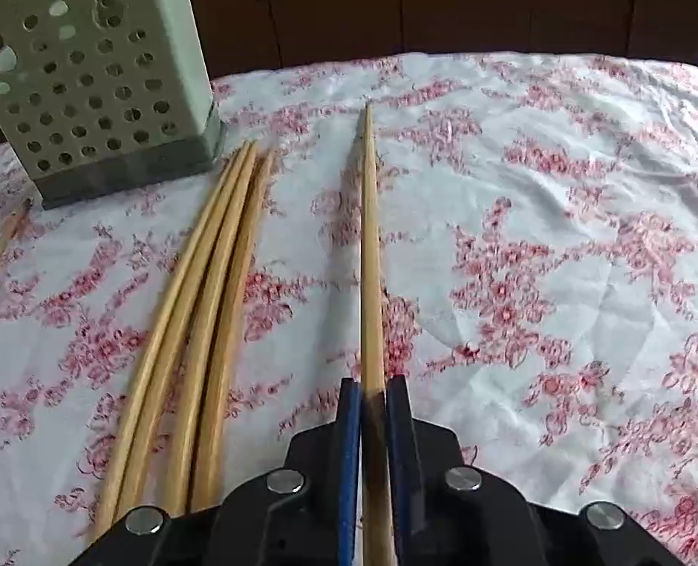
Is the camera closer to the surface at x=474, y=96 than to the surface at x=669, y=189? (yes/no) No
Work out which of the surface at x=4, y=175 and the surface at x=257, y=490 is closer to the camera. The surface at x=257, y=490
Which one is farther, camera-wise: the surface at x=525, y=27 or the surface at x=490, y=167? The surface at x=525, y=27
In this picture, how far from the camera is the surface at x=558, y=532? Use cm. 6.7 cm
